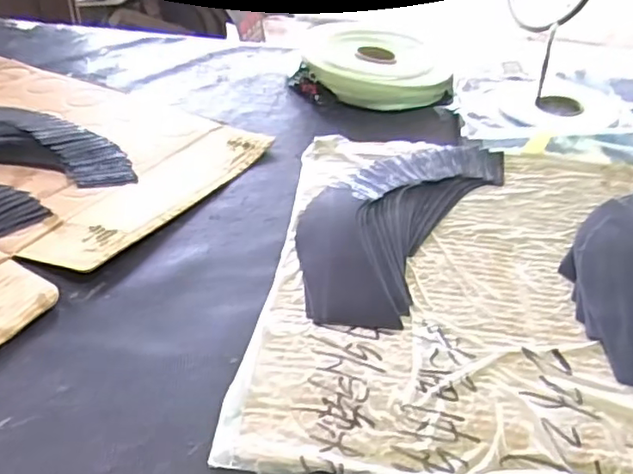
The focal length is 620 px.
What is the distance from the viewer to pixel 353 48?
0.732 metres

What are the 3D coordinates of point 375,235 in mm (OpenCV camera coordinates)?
(44, -1, 469)

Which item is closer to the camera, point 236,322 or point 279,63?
point 236,322

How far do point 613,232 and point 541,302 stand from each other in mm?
99

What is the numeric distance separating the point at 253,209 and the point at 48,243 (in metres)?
0.163

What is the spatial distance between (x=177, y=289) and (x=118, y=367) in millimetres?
77

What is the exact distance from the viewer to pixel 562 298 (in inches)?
17.34

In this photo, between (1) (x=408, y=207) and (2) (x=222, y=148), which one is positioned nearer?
(1) (x=408, y=207)

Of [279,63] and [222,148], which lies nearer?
[222,148]

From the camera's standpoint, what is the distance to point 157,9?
2.455 m

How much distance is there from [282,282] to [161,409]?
0.127 meters

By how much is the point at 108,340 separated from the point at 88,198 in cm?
17.8

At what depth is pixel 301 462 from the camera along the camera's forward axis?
327mm

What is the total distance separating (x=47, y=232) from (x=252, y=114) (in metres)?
0.268

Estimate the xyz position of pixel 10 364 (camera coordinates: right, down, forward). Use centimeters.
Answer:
(-18.9, 7.9, 38.4)

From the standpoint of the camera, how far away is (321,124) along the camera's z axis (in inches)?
26.28

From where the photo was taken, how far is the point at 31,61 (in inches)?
31.00

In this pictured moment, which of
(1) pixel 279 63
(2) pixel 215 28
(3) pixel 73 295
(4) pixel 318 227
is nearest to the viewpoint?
(3) pixel 73 295

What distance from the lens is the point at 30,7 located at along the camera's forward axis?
1.865 m

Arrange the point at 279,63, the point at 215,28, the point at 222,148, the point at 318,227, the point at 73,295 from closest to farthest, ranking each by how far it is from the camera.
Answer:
the point at 73,295, the point at 318,227, the point at 222,148, the point at 279,63, the point at 215,28

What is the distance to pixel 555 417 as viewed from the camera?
357 millimetres

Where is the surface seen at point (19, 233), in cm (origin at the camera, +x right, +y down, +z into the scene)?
(-23.5, -0.3, 49.1)

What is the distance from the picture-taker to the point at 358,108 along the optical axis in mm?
695
